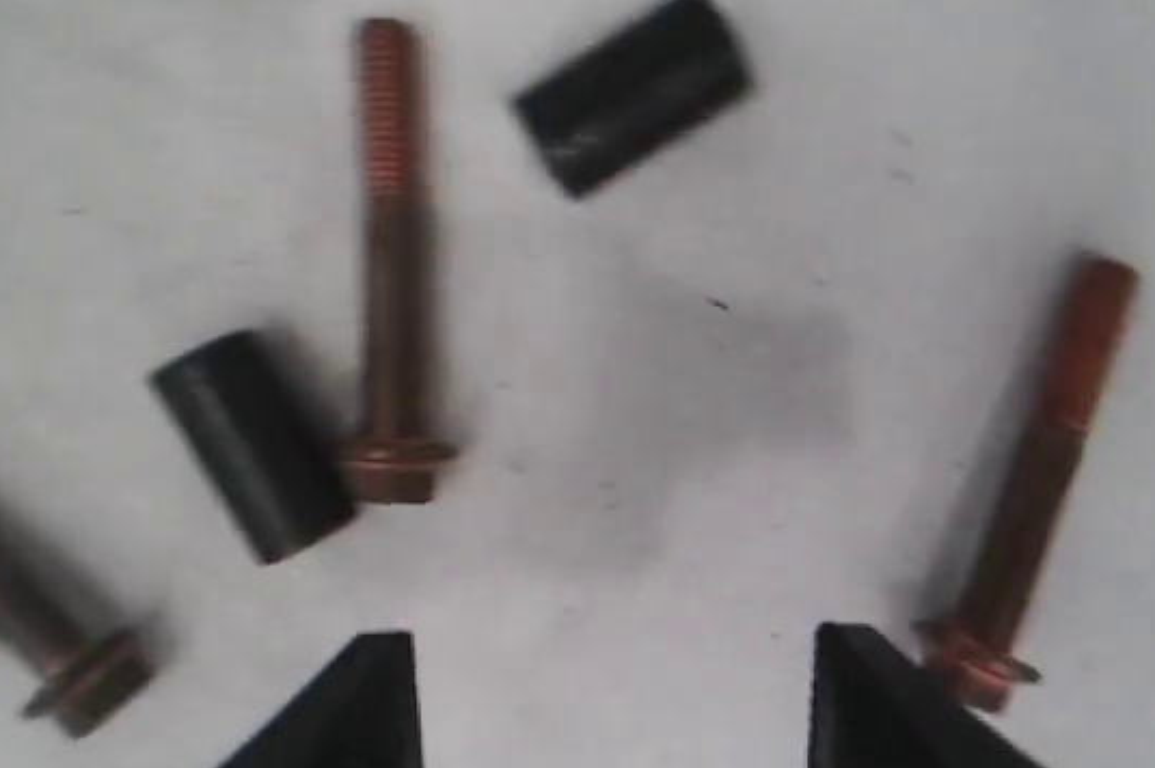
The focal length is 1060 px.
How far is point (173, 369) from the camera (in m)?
0.163
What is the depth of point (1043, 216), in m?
0.181
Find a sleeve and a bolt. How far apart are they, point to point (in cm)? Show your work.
Sleeve: pixel (253, 447), depth ≈ 16.3 cm
Bolt: pixel (385, 270), depth ≈ 16.8 cm
Offset across the image ≈ 3.4 cm
Depth offset = 16.8 - 16.3 = 0.5 cm
Distance = √(offset across the image² + depth offset²) = √(3.4² + 0.5²) = 3.4 cm
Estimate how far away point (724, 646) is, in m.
0.185
